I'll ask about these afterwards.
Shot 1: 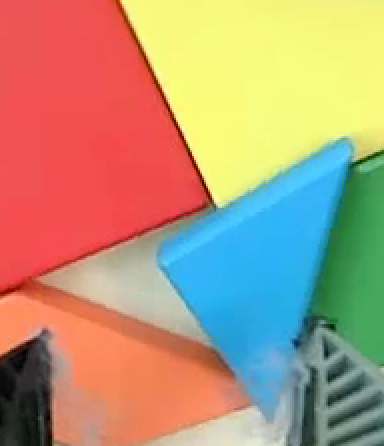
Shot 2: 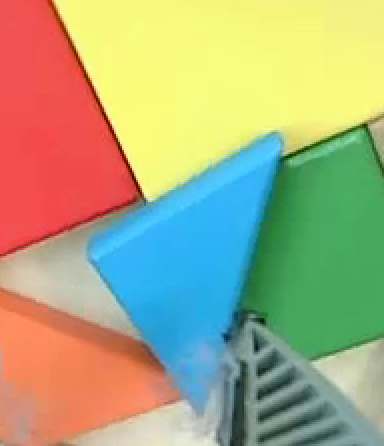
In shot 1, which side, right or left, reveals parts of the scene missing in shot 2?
Left
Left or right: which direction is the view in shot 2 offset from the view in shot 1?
Right
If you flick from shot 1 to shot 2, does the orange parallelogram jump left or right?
Left
